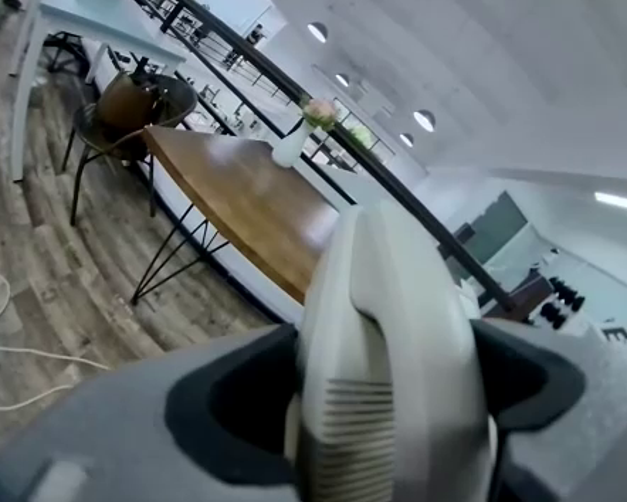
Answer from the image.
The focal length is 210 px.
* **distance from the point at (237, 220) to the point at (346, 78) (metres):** 6.55
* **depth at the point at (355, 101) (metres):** 5.22
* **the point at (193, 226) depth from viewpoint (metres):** 1.28
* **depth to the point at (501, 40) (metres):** 1.20
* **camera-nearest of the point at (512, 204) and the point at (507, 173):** point at (507, 173)
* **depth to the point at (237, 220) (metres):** 0.47
